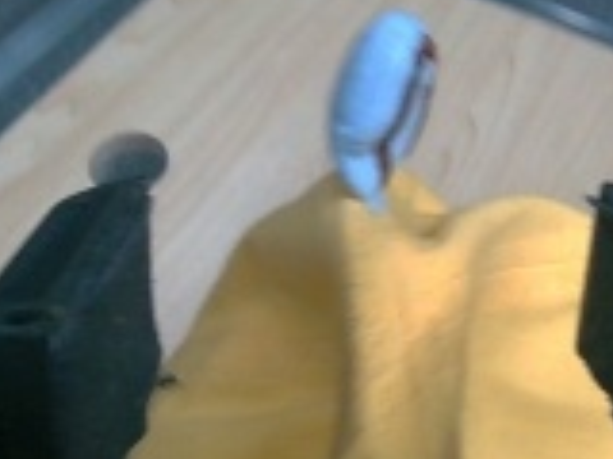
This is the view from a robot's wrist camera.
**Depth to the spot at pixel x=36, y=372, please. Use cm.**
7.1 cm.

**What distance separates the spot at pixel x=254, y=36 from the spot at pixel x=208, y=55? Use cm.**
3.6 cm.

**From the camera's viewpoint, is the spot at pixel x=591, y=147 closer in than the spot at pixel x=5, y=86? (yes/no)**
Yes.

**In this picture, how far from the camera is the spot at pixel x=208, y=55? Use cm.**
57.2 cm.

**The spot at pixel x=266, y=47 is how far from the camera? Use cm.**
57.4 cm.

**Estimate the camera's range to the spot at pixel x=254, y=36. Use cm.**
58.0 cm.

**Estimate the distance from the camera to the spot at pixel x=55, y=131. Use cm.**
53.5 cm.

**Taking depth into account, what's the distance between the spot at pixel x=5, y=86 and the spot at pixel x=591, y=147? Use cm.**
111.7 cm.

